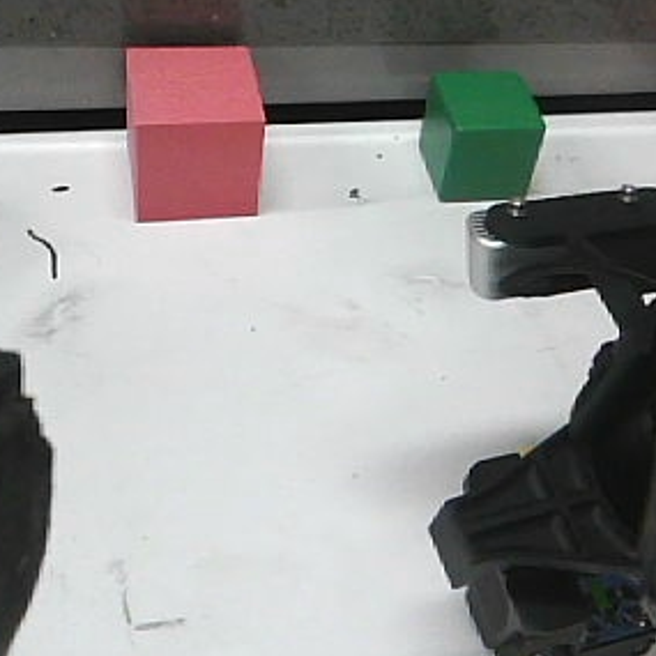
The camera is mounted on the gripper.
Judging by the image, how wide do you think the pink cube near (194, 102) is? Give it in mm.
60 mm
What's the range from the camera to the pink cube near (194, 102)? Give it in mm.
521 mm
